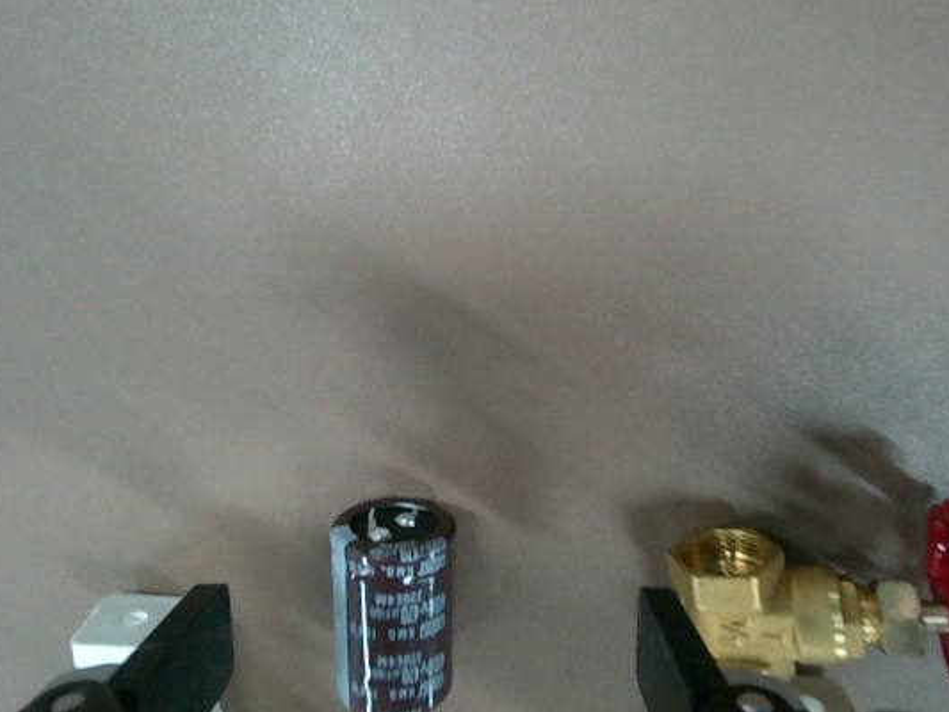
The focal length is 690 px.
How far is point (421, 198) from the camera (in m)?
0.163
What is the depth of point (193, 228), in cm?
16.9
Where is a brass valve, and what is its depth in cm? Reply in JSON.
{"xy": [766, 614], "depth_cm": 15.6}
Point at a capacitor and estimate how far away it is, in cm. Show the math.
Position in the image: (390, 543)
Edge pixels: (335, 609), (451, 609)
Size in the image = 451 − 335 = 116 px
Physical size ≈ 2.8 cm
Distance = focal length × physical size / size in the image = 690 × 2.8 / 116 = 16.7 cm
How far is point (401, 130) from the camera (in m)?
0.160
